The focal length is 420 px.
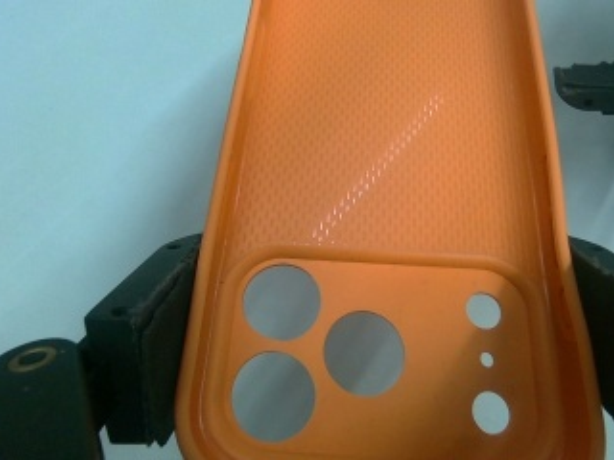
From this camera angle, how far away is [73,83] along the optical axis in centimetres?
19.6

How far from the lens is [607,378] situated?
0.065 m

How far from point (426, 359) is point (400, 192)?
1.36 inches

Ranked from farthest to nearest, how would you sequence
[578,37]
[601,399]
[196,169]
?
[578,37] > [196,169] > [601,399]

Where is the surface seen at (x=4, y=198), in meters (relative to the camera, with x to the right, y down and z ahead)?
(-0.123, -0.013, 0.179)

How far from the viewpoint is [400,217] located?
0.282ft

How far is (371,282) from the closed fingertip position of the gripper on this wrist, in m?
0.032

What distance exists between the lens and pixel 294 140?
0.094 metres

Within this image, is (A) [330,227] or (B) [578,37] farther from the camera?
(B) [578,37]

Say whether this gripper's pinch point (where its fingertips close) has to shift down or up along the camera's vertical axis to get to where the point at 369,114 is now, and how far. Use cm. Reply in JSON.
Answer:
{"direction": "up", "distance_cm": 3.5}

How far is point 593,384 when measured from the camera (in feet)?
0.216

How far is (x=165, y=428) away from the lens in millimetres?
70

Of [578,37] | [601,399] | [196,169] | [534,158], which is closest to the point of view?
[601,399]

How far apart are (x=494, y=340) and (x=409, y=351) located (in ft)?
0.054

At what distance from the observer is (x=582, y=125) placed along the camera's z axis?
187 millimetres

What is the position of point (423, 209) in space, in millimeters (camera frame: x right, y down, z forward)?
(25, -4, 86)

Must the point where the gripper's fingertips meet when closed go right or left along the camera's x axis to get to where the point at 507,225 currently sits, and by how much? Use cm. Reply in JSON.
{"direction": "right", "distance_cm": 2.4}

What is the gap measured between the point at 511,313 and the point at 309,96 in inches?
2.56

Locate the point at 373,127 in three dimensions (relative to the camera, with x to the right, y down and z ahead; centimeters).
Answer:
(1.5, -2.4, 9.5)

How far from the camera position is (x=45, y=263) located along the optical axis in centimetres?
17.0

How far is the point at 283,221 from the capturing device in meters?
0.087

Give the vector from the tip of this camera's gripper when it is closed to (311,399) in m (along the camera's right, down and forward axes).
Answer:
(-0.017, 0.055, 0.041)

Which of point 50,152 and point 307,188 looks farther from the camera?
point 50,152

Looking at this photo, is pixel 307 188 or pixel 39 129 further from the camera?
pixel 39 129

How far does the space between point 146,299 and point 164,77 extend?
160mm

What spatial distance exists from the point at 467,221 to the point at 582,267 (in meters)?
0.023

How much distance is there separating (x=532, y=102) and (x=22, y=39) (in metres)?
0.224
